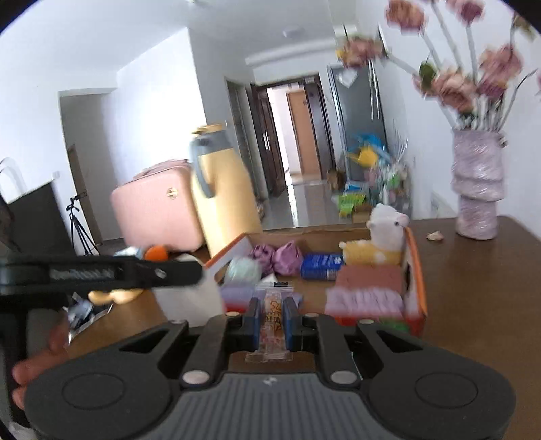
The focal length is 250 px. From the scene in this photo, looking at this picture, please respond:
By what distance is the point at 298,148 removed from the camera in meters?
4.743

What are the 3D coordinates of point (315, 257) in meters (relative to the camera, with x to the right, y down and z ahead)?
(0.081, 0.026, 0.454)

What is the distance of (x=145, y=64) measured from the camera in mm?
2402

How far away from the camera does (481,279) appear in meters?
0.314

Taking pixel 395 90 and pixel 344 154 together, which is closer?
pixel 395 90

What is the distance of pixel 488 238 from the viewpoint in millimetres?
407

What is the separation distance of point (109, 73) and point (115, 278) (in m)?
4.023

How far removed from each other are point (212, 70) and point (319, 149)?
8.051 feet

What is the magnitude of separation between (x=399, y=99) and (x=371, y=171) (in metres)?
0.835

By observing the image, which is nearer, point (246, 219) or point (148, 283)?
point (148, 283)

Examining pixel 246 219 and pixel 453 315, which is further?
pixel 246 219

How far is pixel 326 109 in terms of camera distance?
3.990 metres

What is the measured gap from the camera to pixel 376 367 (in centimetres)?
6.9

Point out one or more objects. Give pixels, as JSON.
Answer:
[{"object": "clear snack packet", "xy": [272, 316]}, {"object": "black bag", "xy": [34, 217]}]

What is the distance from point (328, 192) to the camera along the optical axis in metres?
3.984

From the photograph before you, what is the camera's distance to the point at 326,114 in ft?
13.290

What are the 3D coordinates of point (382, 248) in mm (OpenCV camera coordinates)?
(178, 9, 374)
